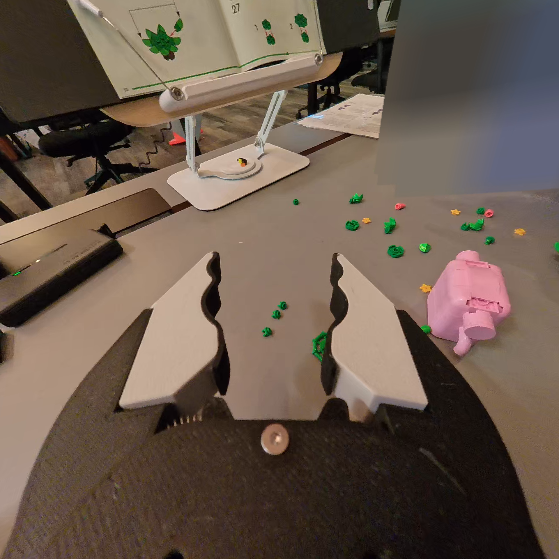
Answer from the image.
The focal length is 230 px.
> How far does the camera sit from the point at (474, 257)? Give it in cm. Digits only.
18.6
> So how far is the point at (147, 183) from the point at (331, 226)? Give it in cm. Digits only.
35.3
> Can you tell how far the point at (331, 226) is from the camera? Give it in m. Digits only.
0.300
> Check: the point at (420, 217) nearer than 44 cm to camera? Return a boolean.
true
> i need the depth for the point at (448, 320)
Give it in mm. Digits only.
173
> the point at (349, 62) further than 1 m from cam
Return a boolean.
true
